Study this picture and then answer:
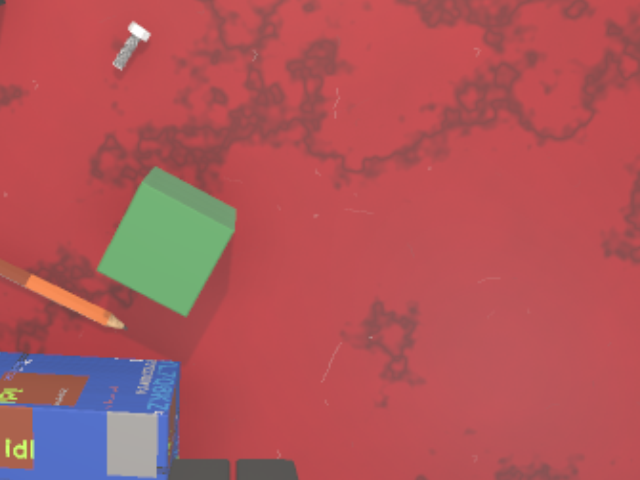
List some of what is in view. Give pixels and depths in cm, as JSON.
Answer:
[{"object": "pencil", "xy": [6, 270], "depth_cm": 34.6}, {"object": "bolt", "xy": [130, 44], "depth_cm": 32.4}, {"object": "cube", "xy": [169, 241], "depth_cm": 31.0}]

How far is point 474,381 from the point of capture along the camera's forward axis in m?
0.395

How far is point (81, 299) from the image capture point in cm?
35.7

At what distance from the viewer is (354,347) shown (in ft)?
1.258

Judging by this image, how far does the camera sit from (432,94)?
353 mm

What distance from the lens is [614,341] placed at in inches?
15.58

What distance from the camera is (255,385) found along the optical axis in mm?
384

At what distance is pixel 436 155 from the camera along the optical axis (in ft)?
1.184
